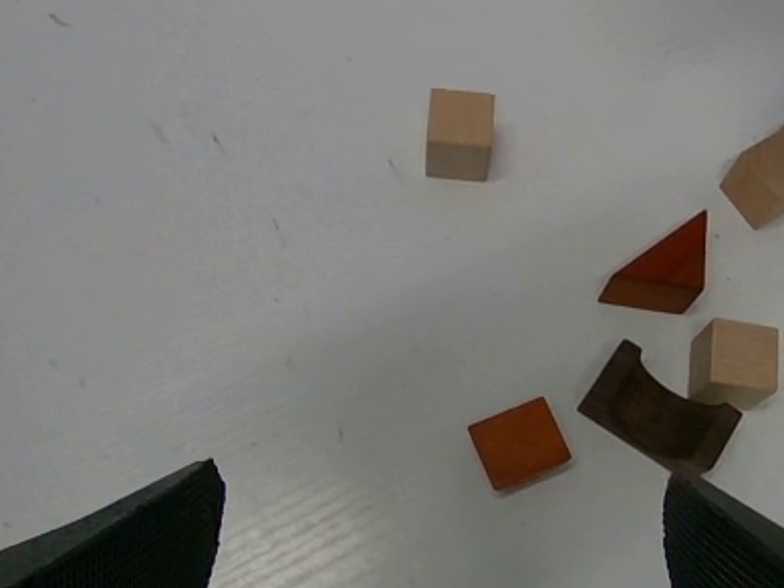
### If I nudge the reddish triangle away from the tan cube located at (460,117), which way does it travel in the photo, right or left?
right

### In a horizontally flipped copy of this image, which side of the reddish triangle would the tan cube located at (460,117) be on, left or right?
right

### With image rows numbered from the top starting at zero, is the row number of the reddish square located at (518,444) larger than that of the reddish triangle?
yes

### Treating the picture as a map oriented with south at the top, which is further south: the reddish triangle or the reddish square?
the reddish triangle

